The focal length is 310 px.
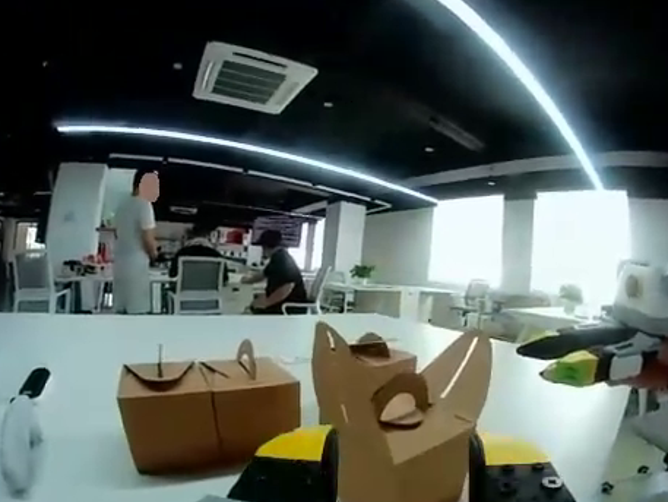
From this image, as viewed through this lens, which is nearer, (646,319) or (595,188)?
(646,319)

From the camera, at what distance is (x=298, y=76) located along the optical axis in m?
2.12

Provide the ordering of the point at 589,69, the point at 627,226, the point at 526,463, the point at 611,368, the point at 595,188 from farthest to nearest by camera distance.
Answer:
1. the point at 595,188
2. the point at 627,226
3. the point at 589,69
4. the point at 611,368
5. the point at 526,463

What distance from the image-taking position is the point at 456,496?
194mm

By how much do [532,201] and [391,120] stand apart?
2.54 m

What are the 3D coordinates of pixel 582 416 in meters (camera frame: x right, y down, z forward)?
(0.373, 0.248, 0.307)

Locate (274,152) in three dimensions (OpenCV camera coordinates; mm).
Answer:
(-806, -1265, 3821)

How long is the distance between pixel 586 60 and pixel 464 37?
97.4cm

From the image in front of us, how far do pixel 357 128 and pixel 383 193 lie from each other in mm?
2204

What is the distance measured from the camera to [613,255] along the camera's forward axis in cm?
282.0

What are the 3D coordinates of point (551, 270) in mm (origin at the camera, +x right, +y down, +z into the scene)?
(2997, 190, 3517)

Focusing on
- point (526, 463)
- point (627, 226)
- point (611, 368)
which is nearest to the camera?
point (526, 463)

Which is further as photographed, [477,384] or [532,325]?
[532,325]

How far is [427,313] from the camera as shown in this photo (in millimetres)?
4334

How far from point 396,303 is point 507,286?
1687 mm

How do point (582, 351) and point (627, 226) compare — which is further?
point (627, 226)

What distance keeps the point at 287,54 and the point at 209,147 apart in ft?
8.13

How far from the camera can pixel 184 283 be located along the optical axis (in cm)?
242.5

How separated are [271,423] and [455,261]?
4.90 m

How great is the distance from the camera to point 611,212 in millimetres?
2885

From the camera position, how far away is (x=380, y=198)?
563.2 centimetres

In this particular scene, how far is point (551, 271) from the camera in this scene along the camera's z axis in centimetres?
351.3

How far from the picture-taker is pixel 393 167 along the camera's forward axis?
4.47 m
